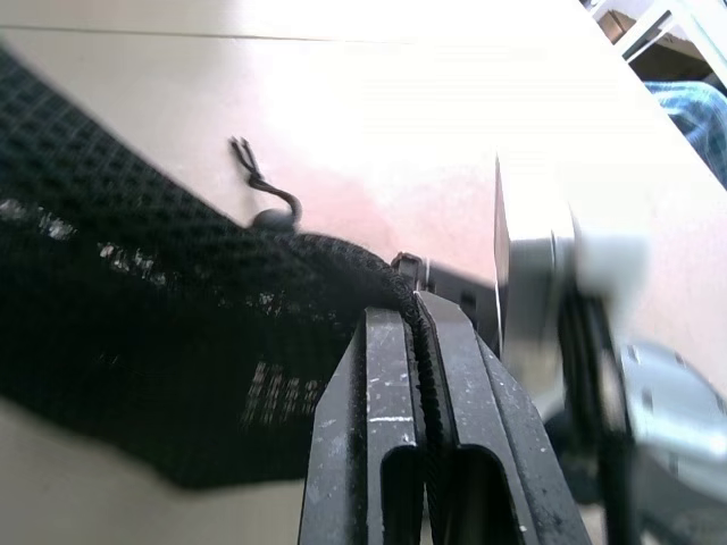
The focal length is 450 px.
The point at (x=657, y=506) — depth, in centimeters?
10.1
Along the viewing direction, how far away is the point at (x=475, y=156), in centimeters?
30.4
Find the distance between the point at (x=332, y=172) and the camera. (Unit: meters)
0.239
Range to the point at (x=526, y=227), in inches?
4.1
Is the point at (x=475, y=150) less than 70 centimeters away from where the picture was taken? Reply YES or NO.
YES
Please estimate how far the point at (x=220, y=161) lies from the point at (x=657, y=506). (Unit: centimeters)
20.1
